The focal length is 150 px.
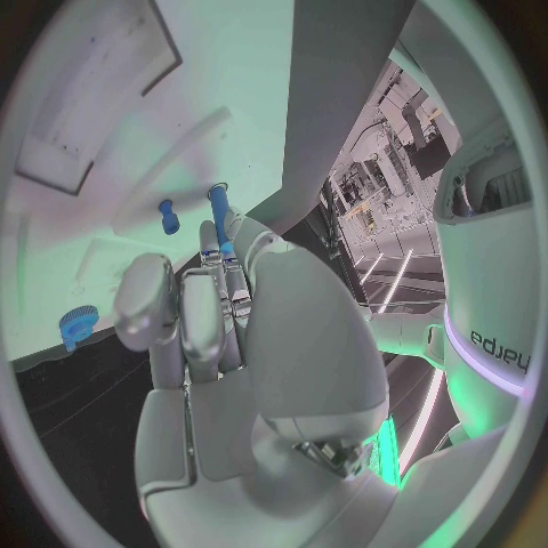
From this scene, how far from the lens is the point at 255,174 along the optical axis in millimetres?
164

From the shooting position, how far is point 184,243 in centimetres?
18.6

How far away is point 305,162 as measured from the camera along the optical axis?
0.213 m

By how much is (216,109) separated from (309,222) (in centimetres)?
65.5

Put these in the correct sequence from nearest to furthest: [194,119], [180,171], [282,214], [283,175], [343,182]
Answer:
1. [194,119]
2. [180,171]
3. [283,175]
4. [282,214]
5. [343,182]

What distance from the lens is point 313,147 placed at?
186 millimetres

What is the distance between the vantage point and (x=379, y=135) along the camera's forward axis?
1471 millimetres

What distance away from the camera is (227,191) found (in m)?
0.156

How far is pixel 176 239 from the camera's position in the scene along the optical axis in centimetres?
16.2

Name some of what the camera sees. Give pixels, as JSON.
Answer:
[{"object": "slim blue peg", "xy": [219, 223]}]

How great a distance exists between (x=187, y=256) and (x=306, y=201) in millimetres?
345

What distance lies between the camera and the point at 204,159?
10.0cm

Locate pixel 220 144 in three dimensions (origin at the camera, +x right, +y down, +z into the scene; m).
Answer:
(-0.036, -0.079, 0.099)

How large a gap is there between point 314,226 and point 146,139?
0.693 metres

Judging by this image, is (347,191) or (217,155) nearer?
(217,155)

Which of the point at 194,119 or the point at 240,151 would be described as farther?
the point at 240,151

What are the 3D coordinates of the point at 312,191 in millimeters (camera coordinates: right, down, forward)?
(115, -173, 374)

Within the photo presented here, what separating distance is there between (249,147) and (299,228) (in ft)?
1.920
